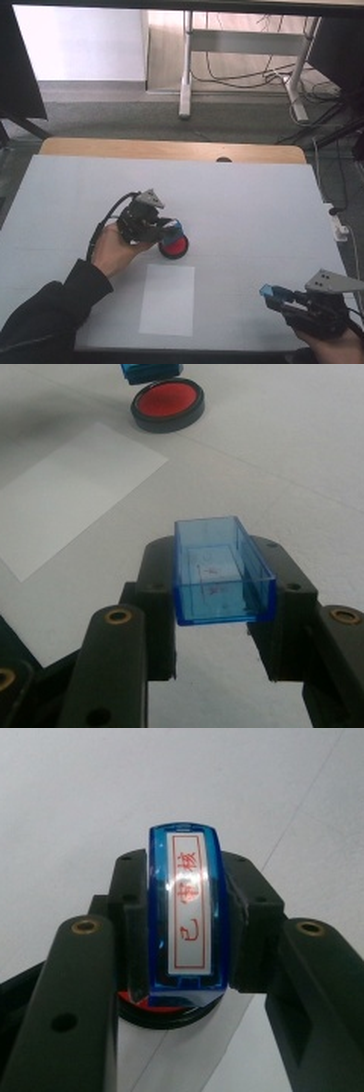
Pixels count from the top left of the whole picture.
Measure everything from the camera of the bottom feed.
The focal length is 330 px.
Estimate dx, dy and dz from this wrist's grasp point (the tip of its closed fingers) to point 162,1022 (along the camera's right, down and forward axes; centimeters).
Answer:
(-0.5, 5.4, 3.5)

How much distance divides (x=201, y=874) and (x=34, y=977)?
2.15 inches

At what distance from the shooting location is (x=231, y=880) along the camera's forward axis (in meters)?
0.10

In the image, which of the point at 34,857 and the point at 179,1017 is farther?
the point at 34,857

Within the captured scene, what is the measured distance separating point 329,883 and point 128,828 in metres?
0.13

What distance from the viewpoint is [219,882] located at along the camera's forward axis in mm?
100

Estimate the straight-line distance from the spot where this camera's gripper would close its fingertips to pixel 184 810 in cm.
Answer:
11.7

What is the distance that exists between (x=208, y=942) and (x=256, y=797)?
162 millimetres

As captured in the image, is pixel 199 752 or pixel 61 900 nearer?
pixel 61 900

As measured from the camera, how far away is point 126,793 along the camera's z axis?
8.08 inches

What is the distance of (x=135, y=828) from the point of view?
0.20 metres

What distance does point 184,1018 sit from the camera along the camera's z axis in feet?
0.47

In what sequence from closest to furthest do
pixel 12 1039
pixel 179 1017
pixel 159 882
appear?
pixel 12 1039
pixel 159 882
pixel 179 1017

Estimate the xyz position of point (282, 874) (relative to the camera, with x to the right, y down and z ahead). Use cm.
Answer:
(6.0, -2.2, 20.4)

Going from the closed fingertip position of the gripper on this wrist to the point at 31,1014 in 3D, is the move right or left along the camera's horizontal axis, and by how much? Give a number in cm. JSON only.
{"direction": "left", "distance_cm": 2.2}

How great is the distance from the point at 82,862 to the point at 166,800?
0.229 feet

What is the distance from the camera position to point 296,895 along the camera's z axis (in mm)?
199

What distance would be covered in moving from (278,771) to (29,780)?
6.73 inches

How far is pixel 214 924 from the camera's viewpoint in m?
0.10

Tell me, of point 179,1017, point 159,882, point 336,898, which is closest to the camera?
point 159,882

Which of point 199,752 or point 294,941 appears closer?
point 294,941

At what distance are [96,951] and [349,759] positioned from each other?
27.6cm

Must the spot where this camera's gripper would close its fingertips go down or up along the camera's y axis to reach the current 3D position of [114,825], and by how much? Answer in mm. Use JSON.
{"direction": "up", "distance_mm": 46}

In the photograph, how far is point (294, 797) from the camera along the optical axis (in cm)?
23.5

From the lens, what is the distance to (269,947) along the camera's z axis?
0.295ft

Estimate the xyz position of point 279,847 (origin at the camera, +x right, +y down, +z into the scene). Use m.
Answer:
(0.061, -0.040, 0.212)

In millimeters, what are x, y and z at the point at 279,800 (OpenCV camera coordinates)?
(66, -75, 230)
